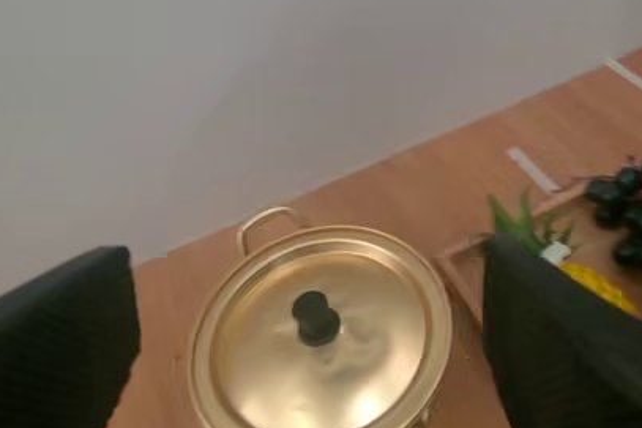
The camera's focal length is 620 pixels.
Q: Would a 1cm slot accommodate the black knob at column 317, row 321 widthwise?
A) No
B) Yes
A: A) No
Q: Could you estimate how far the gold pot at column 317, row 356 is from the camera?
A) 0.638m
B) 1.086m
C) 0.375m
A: C) 0.375m
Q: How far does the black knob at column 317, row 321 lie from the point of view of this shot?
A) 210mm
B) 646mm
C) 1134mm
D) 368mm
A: D) 368mm
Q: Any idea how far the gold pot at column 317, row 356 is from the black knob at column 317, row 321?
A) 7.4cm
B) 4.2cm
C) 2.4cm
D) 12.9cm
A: C) 2.4cm
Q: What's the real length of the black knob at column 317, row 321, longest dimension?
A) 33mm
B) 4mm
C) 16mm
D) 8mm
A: A) 33mm
